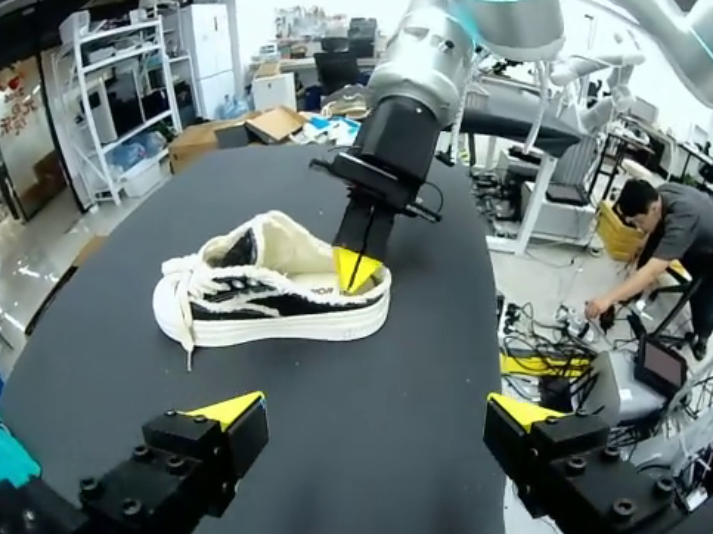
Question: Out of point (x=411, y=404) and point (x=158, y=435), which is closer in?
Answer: Point (x=158, y=435).

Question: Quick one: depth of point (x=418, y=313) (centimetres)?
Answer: 32.4 cm.

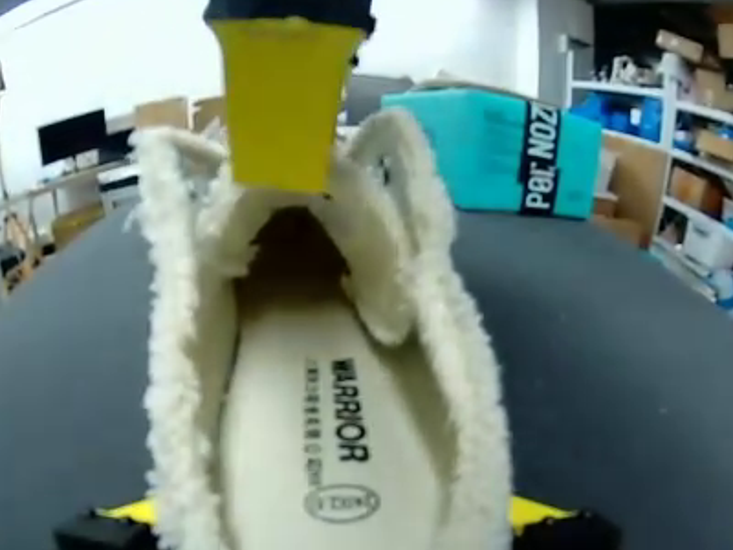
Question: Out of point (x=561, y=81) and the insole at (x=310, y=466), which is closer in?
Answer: The insole at (x=310, y=466).

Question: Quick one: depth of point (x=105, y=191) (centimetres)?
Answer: 119.7 cm.

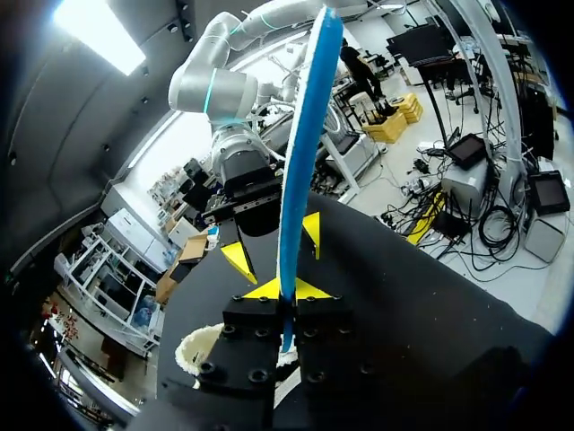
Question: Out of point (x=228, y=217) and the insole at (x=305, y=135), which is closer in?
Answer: The insole at (x=305, y=135).

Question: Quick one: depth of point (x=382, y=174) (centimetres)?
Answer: 153.2 cm.

